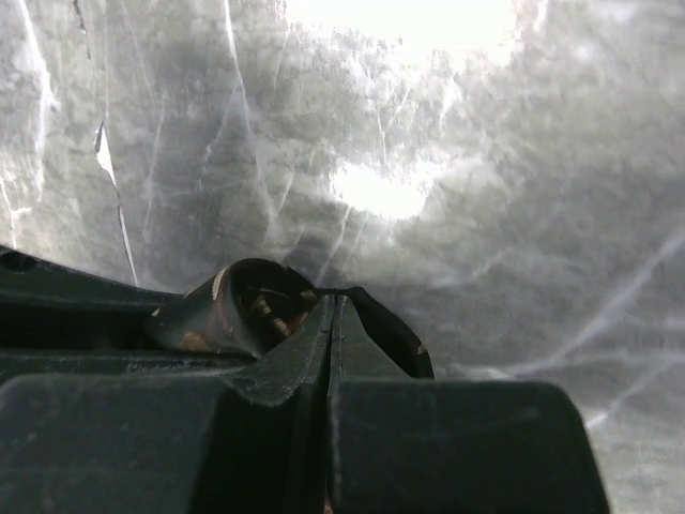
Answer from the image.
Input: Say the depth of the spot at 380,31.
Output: Roughly 11 centimetres from the viewpoint.
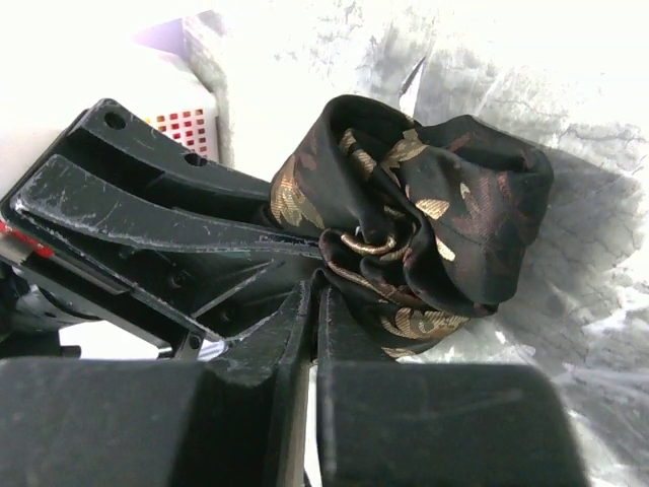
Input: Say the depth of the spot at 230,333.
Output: Roughly 18 centimetres from the viewpoint.
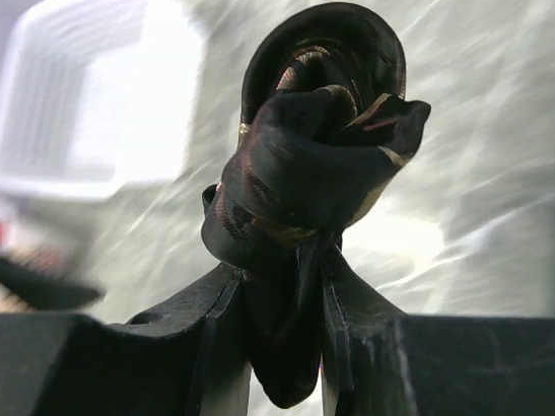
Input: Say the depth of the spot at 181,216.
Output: Roughly 50 centimetres from the viewpoint.
